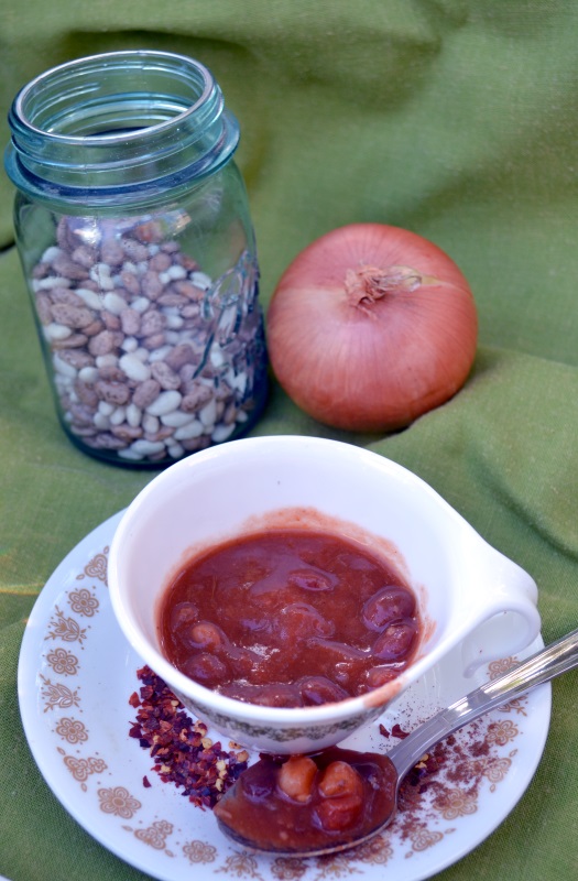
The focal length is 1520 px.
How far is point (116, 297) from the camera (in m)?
0.49
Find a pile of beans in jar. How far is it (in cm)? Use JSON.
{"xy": [145, 340], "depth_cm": 49.7}
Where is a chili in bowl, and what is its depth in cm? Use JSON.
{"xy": [306, 588], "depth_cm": 41.4}
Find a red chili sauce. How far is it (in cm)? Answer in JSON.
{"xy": [289, 618], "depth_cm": 40.4}
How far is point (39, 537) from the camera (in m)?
0.50
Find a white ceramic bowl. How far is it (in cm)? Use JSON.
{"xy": [333, 506], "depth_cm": 43.6}
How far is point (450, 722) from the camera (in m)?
0.41
